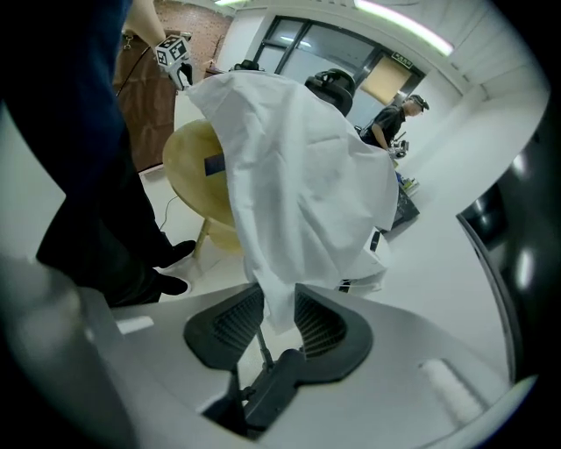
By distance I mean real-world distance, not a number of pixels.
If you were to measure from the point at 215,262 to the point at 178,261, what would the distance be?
0.766 ft

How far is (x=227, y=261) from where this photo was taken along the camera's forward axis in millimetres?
816

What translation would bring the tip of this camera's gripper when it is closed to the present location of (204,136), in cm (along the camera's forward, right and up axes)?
(21.7, -22.0, 30.2)

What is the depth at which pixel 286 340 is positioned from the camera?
64.0 cm

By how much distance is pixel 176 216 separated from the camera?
0.812 m

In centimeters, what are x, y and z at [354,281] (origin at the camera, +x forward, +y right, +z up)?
(100.1, 63.6, -53.7)

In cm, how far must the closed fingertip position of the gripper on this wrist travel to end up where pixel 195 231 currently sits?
92.3

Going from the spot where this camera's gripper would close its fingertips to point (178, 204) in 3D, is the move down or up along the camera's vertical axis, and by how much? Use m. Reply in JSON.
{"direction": "up", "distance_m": 0.168}

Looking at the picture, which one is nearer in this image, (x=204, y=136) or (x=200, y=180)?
(x=200, y=180)

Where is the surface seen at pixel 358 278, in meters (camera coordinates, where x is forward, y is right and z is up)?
(0.905, 0.611, -0.460)

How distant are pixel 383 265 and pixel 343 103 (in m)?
1.015

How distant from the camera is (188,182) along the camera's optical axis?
0.233 meters

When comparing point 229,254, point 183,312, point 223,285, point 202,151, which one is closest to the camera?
point 183,312

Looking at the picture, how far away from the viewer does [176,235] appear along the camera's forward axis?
75.2 centimetres

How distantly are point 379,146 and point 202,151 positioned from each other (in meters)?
1.487

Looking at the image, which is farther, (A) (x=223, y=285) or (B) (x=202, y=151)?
(A) (x=223, y=285)

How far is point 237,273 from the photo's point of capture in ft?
2.626

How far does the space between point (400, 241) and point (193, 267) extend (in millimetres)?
1567

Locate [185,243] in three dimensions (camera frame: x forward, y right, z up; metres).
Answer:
(0.730, -0.607, -0.149)

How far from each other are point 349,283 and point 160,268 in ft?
4.686

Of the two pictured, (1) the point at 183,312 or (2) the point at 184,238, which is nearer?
(1) the point at 183,312

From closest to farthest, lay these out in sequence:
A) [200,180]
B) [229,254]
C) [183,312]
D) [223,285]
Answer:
[183,312]
[200,180]
[223,285]
[229,254]

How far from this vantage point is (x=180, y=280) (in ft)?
2.032

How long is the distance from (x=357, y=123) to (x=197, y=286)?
3.250 metres

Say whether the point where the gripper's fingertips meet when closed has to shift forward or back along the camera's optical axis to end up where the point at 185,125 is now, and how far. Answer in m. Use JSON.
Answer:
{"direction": "forward", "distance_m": 0.209}

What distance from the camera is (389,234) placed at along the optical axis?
109.4 cm

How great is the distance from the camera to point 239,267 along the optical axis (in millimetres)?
830
